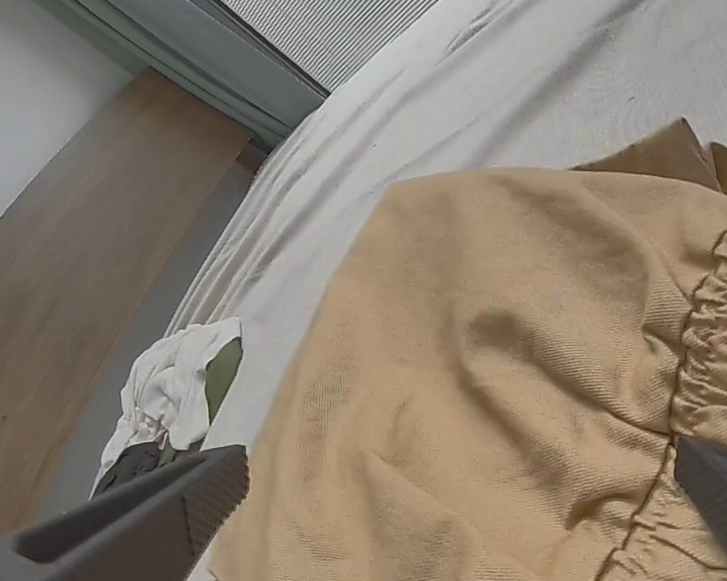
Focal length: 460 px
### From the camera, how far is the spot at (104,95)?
1240 millimetres.

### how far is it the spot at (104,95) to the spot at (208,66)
354 millimetres.

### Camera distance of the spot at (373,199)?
412 millimetres.

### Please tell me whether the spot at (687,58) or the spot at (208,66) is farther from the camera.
The spot at (208,66).

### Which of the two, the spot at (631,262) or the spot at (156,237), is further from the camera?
The spot at (156,237).

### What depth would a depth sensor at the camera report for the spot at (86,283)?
1027 millimetres.

